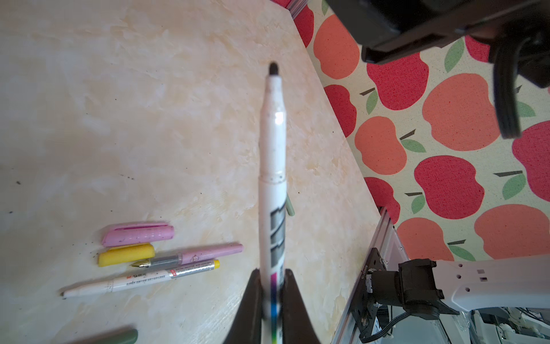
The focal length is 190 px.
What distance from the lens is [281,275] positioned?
3.11 inches

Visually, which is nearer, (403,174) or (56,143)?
(56,143)

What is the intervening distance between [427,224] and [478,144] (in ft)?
0.852

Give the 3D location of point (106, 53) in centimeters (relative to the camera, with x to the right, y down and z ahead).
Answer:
(-19.3, -12.6, 22.5)

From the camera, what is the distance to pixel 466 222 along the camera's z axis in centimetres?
55.7

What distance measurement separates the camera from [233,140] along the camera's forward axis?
0.314 meters

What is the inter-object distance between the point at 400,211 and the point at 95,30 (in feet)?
2.728

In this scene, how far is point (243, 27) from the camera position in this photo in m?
0.433

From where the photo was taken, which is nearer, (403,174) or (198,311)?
(198,311)

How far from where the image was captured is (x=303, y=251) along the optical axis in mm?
343

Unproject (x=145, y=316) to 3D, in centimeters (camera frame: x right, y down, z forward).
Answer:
(-11.7, 12.9, 17.9)

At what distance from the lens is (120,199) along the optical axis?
193 mm

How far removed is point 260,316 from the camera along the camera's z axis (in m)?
0.072

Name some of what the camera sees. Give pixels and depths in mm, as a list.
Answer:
- yellow cap [126,254]: 176 mm
- white-and-yellow pen [139,279]: 177 mm
- grey-and-white pen [272,178]: 64 mm
- lilac-pink cap [137,233]: 186 mm
- lilac-pink pen [202,253]: 220 mm

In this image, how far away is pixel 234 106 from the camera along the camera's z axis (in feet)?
1.108

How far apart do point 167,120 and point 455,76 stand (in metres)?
0.671

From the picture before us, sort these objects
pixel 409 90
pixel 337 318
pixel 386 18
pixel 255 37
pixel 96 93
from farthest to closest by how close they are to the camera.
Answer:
pixel 409 90 → pixel 255 37 → pixel 337 318 → pixel 96 93 → pixel 386 18

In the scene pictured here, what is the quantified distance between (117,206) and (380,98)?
69.0 centimetres
